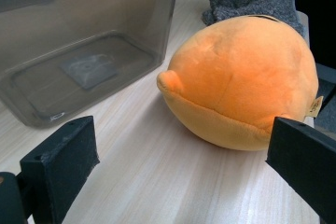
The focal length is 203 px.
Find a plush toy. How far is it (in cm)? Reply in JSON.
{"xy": [241, 78], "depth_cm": 14.2}
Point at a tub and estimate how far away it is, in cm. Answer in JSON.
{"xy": [69, 51], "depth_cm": 17.2}
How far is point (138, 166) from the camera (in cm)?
18.7
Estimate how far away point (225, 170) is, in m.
0.188
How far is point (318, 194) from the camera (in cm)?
6.7
